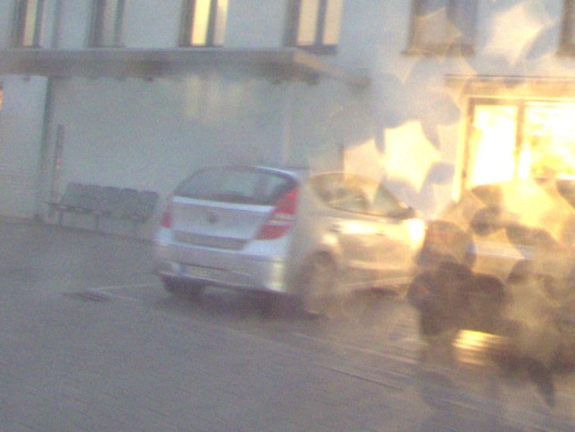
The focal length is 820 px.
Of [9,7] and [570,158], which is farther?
[9,7]

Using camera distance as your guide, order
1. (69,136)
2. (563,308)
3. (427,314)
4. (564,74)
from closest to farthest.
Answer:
(563,308), (427,314), (564,74), (69,136)

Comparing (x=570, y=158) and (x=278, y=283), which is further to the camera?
(x=570, y=158)

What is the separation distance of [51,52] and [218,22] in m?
2.84

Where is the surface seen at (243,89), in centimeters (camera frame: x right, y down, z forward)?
(-71, -211, 1458)

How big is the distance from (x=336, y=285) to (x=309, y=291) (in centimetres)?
56

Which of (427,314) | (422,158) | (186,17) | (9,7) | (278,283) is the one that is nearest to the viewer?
(427,314)

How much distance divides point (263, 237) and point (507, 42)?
18.5ft

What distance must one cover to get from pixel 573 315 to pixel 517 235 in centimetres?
72

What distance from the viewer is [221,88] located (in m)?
14.9

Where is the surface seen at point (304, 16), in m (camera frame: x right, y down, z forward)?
(0.33, -3.29, 14.20)

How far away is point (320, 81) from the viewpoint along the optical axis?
13.5 meters

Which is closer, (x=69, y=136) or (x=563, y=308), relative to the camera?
(x=563, y=308)

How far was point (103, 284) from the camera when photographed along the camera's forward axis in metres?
9.40

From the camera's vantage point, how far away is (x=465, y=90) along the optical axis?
1186 centimetres

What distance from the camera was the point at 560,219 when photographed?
588 cm

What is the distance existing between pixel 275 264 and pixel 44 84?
11.7 metres

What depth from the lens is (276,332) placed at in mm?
7522

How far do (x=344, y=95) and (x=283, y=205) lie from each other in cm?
576

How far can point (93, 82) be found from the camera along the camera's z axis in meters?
17.1

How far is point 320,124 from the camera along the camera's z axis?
44.4 ft

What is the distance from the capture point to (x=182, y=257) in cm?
814

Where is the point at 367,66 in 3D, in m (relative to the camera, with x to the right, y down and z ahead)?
(1.30, -2.26, 12.96)
